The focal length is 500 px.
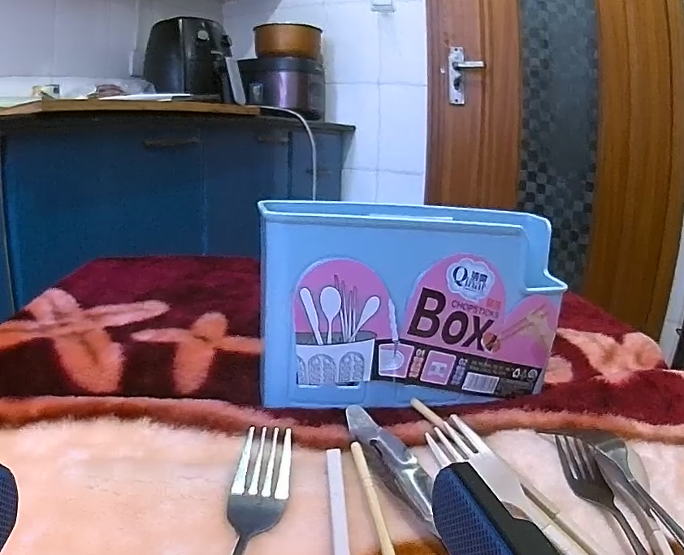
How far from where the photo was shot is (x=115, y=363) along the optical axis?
0.292 metres

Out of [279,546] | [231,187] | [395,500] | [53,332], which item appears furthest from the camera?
[231,187]

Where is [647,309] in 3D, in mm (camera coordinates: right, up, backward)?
(980, -74, -1378)

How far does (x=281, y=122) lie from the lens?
4.144 ft

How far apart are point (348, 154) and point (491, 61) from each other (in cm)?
59.4

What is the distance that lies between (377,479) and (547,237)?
0.204 m

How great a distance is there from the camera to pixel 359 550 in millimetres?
169

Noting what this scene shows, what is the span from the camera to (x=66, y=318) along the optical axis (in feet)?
1.153

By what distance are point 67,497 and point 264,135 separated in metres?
1.132

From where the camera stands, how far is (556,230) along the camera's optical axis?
144.4 centimetres

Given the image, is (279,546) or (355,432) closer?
(279,546)

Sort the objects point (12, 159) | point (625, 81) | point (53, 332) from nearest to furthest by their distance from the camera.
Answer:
1. point (53, 332)
2. point (12, 159)
3. point (625, 81)

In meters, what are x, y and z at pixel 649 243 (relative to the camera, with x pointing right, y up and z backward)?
(0.962, 0.125, -1.340)

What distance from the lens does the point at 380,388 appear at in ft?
0.908

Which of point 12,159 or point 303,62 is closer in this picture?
point 12,159

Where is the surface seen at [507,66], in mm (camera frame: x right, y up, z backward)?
(518, 626, -1355)

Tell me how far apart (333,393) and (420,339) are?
0.056 meters

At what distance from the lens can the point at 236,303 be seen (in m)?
0.419

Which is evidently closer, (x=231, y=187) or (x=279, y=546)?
(x=279, y=546)

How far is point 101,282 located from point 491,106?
1285mm

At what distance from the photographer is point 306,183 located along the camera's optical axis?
1.442 metres

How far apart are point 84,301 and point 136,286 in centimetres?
5.9

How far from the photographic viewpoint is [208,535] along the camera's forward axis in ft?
0.541
